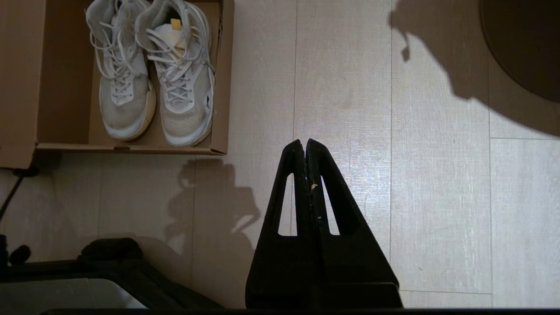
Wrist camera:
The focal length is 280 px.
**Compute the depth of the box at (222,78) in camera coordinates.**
approx. 54.7 cm

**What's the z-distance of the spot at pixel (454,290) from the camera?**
approx. 57.0 cm

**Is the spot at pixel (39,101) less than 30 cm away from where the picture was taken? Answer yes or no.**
no

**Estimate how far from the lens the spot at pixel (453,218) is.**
approx. 57.7 cm

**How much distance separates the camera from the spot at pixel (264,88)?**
approx. 60.0 cm

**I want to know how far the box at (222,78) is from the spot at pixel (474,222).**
approx. 58.7 cm

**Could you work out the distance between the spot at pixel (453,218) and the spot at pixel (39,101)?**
approx. 81.8 cm

